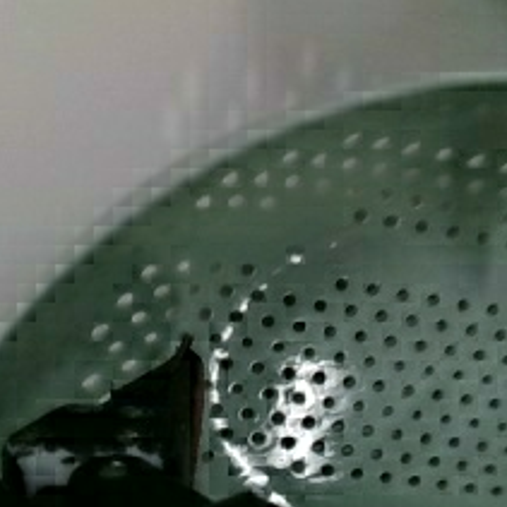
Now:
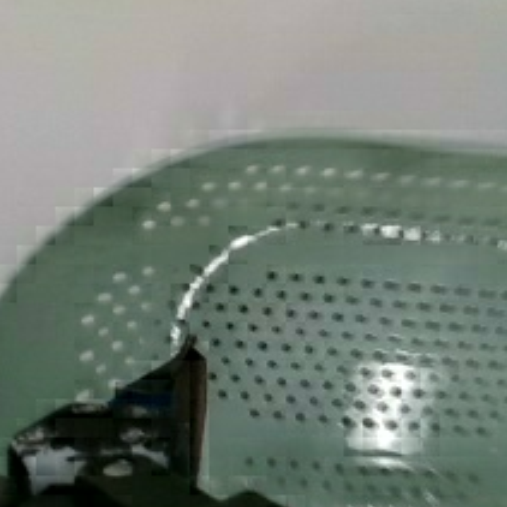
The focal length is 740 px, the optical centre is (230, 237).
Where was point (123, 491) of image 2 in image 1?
on the gripper
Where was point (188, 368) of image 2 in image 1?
on the gripper
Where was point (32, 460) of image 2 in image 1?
on the gripper
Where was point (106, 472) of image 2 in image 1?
on the gripper
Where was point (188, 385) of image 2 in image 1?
on the gripper
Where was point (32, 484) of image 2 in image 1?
on the gripper
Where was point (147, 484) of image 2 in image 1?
on the gripper
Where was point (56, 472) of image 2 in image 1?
on the gripper
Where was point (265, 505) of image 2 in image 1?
on the gripper
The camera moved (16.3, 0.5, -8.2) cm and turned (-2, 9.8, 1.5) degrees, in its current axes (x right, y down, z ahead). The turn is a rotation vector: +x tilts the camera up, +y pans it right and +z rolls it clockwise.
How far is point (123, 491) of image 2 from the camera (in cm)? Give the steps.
Match in image 1: it moves with the camera, so can't triangulate
Estimated depth ≈ 9.7 cm
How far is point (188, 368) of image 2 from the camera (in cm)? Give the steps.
Match in image 1: it moves with the camera, so can't triangulate
Estimated depth ≈ 14.4 cm
